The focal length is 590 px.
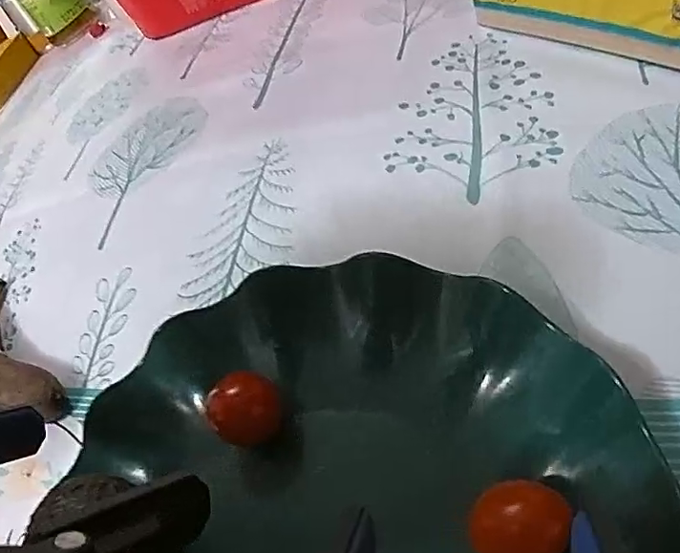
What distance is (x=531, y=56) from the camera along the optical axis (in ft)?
0.930

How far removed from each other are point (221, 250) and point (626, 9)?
0.228 m

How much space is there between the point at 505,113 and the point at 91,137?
31.9 cm

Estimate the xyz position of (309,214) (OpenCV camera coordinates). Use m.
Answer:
(-0.015, -0.029, 0.274)

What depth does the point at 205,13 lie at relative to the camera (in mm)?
453

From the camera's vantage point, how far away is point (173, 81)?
0.416m

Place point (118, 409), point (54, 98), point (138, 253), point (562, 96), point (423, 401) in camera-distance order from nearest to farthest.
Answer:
point (423, 401), point (118, 409), point (562, 96), point (138, 253), point (54, 98)

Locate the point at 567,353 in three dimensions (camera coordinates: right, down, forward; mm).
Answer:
(68, 23, 164)

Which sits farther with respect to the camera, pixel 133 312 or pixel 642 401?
pixel 133 312

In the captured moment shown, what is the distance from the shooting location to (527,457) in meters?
0.165

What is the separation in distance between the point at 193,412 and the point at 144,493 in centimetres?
9.5

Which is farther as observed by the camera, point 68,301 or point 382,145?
point 68,301

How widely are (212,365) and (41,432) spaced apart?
0.240ft

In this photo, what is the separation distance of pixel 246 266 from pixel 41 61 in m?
0.559

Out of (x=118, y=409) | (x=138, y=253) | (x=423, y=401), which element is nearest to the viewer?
(x=423, y=401)

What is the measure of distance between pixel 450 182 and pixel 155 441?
0.541ft

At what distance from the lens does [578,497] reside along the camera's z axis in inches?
5.85

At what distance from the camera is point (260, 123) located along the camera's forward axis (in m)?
0.334

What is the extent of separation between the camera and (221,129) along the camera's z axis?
13.66 inches

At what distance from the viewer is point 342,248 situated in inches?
10.01

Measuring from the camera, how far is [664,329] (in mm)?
179

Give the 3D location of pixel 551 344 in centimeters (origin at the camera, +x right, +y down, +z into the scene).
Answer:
(6.4, 2.0, 16.8)

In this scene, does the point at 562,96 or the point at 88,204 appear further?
the point at 88,204
